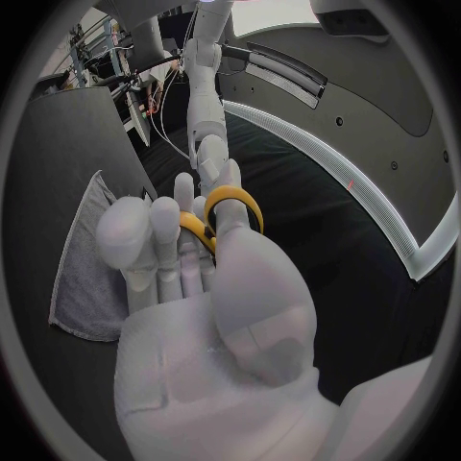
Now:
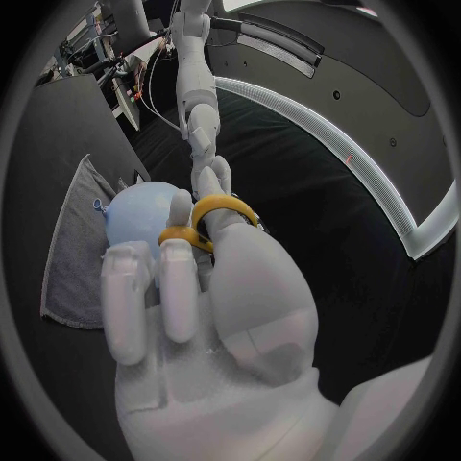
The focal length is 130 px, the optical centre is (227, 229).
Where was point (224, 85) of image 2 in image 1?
[232, 109]
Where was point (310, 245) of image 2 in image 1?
[311, 271]
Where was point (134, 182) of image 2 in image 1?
[142, 199]
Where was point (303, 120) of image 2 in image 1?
[307, 146]
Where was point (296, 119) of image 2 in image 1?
[300, 145]
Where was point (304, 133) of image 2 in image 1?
[308, 159]
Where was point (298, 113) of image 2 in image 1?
[302, 140]
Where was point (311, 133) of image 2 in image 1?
[314, 159]
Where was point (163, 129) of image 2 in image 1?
[172, 147]
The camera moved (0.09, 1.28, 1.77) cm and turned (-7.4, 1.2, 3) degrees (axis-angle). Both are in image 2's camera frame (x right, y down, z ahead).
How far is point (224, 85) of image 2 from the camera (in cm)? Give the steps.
In image 1: (232, 109)
Lens distortion: too large to triangulate
Estimated depth ≈ 197.3 cm
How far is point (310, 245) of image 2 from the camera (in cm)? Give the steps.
In image 1: (311, 271)
Lens distortion: too large to triangulate
Estimated depth ≈ 79.2 cm
